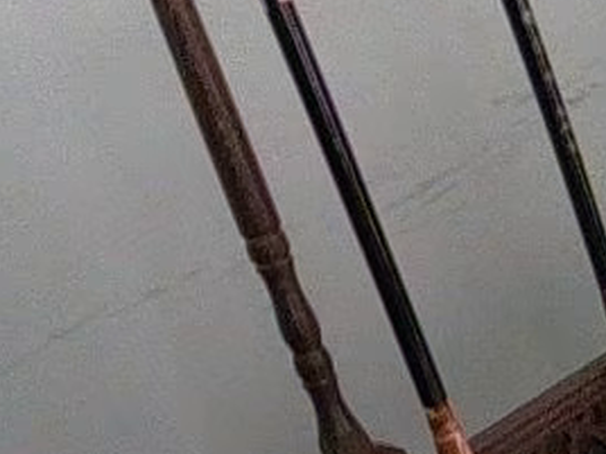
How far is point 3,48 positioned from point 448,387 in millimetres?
286

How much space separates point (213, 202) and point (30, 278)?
9.2cm

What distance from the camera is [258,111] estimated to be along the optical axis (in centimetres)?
42.6

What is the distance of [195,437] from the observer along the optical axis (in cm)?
43.0

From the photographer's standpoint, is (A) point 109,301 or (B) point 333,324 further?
(B) point 333,324

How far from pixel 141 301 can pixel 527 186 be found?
22.1 cm

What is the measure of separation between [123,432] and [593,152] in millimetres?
299

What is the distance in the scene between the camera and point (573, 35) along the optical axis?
19.47 inches

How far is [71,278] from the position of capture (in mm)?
397

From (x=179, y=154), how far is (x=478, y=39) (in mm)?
170

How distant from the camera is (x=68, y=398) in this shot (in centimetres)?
40.3

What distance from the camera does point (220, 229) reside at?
42.4 cm

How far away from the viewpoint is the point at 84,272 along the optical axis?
400mm

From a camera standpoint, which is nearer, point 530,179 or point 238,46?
point 238,46

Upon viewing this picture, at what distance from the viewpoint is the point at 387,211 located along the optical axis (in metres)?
0.46

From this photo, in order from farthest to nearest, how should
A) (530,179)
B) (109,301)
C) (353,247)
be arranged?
(530,179) → (353,247) → (109,301)

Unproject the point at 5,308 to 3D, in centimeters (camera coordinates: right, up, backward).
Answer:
(-13.2, -3.6, -38.7)

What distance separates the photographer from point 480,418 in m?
0.50

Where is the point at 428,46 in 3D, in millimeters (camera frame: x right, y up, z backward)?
(63, 91, -459)

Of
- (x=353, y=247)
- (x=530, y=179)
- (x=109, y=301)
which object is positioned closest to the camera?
(x=109, y=301)

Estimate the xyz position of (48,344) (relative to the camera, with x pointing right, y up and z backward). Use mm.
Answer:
(-116, -53, -396)

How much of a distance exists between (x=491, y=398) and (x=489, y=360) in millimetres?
22
